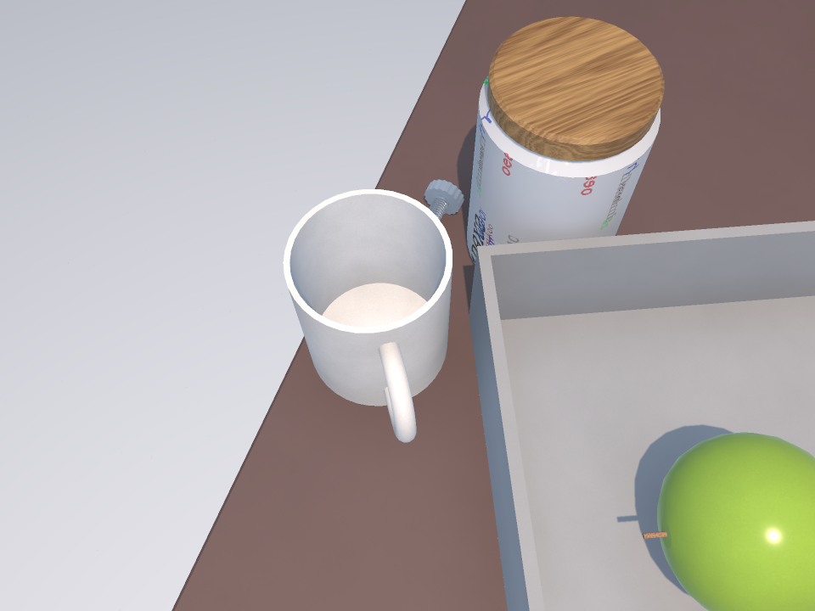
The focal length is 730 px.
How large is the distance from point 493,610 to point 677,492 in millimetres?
106

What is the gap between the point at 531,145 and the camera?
1.051 feet

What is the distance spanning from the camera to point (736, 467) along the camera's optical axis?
0.303 meters

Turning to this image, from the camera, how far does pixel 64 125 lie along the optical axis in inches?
52.40

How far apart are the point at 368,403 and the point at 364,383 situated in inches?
1.12

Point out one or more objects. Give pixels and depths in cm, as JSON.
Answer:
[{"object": "jar", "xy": [562, 132], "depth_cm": 31.1}]

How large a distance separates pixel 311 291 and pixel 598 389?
166 mm

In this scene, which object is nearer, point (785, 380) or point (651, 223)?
point (785, 380)

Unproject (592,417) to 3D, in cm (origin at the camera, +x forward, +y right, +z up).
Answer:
(39.3, 10.0, -6.1)

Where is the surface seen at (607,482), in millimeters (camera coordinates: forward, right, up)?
(376, 103, -91)

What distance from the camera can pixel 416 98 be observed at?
4.409ft

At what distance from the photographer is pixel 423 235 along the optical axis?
37.0 centimetres

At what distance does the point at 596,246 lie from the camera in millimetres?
360

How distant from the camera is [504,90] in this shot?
32.3cm

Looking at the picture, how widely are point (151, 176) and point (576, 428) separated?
3.517 ft

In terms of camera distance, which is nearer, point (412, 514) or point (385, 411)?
point (412, 514)

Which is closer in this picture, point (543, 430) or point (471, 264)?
point (543, 430)

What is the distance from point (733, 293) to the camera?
1.359 feet
